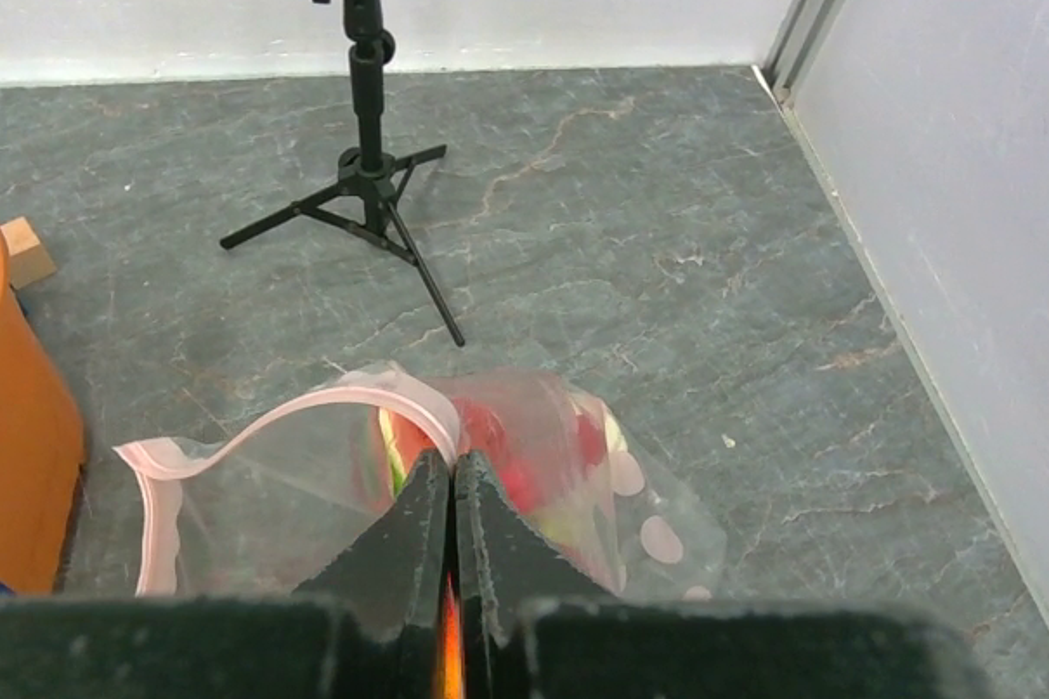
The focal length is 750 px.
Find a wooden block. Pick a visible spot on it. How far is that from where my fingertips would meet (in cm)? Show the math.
Where the fingertips would meet: pixel (452, 463), depth ≈ 15.0 cm
Wooden block: pixel (33, 264), depth ≈ 49.8 cm
Forward = object depth - fingertip depth = 49.8 - 15.0 = 34.8 cm
Right of the fingertips ≈ -28.4 cm
Down from the fingertips ≈ -9.3 cm
Distance = √(forward² + right² + down²) = √(34.8² + (-28.4)² + (-9.3)²) = 45.9 cm
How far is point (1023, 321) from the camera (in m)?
0.467
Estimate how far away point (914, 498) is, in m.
0.457
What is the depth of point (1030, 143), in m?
0.455
